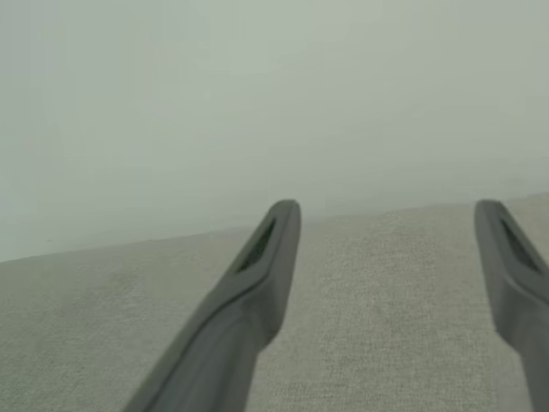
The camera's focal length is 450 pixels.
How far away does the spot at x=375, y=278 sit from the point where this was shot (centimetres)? 37.1
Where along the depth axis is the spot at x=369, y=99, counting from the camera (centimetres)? 61.0
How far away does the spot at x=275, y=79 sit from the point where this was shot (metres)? 0.644
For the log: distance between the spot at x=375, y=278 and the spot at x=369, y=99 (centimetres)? 32.4
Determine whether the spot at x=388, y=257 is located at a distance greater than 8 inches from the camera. yes
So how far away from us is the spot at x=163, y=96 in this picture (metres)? 0.716
